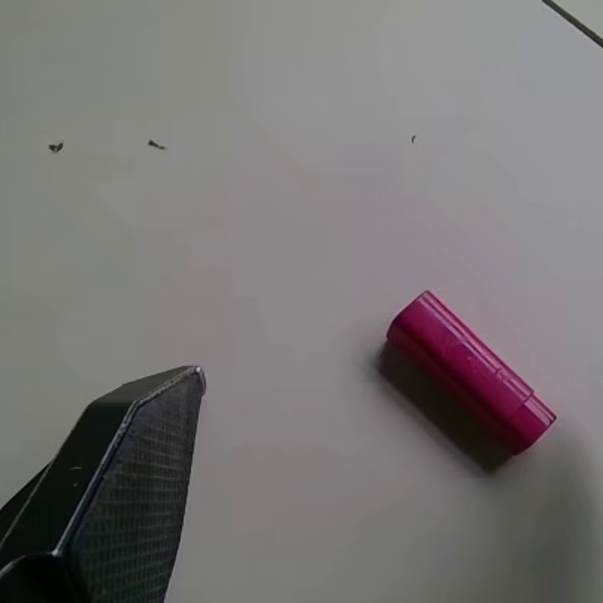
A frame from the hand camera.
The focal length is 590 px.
**What's the depth to the cap, in cm? Roughly is fine. Return JSON.**
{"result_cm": 10}

**Tell me how wide the cap is. Report lengths in cm. Roughly is fine. Return JSON.**
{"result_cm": 1}

**length the cap please
Report lengths in cm. Roughly is fine. Return JSON.**
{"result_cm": 3}

